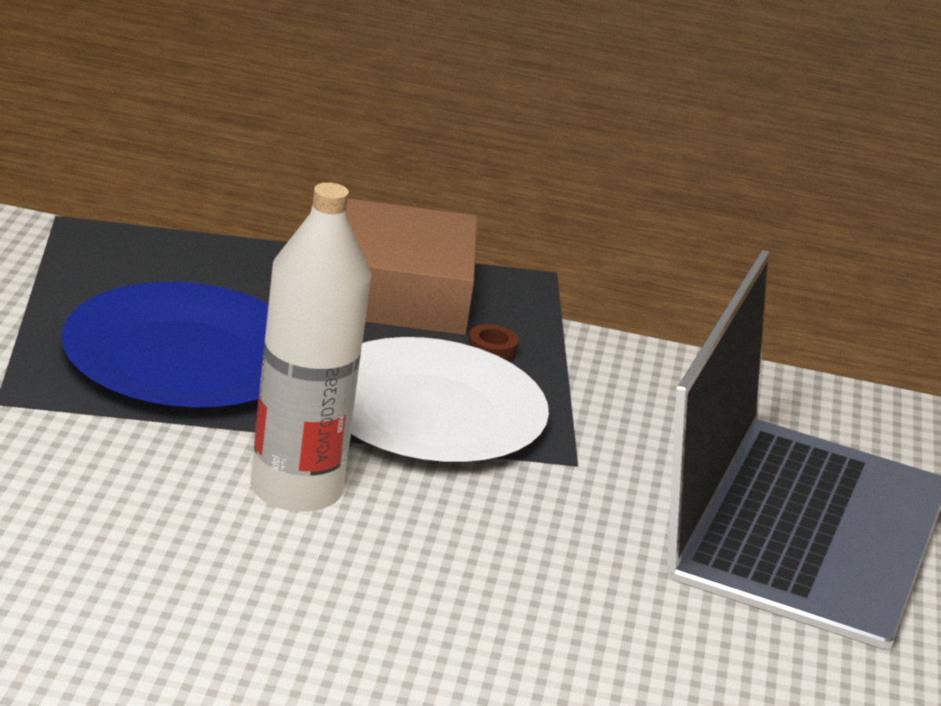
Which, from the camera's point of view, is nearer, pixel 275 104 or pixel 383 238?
pixel 383 238

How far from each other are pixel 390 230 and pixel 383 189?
184.2 centimetres

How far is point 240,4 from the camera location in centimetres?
497.1

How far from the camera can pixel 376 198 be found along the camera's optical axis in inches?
166.18

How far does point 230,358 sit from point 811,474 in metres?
0.598

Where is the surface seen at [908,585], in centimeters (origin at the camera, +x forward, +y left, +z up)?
(207.4, -40.8, -21.7)

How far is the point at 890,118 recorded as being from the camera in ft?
16.122

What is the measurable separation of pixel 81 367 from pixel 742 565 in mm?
672

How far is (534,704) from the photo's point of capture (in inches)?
73.43

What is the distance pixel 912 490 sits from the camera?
7.284 feet

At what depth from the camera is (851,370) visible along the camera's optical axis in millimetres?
3894

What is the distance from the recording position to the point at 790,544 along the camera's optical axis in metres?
2.104

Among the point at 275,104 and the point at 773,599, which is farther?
the point at 275,104

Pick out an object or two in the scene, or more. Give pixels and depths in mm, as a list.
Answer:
- box [416,264]: 2367 mm
- plate [444,401]: 2256 mm

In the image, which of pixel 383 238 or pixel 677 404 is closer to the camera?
pixel 677 404

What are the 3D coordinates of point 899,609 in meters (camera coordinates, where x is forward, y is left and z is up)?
(2.037, -0.393, -0.235)

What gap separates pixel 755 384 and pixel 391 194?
206.4 cm

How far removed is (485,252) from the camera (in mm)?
4090
